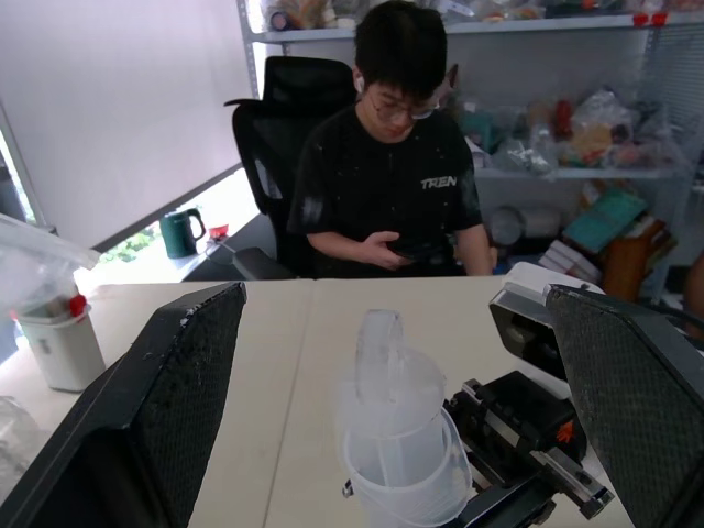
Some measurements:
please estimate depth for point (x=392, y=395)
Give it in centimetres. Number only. 14.8
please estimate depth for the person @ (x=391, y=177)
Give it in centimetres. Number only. 101.1
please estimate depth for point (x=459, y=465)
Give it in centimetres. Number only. 16.7
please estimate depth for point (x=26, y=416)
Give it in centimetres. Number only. 28.8
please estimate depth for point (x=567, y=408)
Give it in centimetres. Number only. 19.8
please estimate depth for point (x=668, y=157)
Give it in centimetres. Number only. 146.5
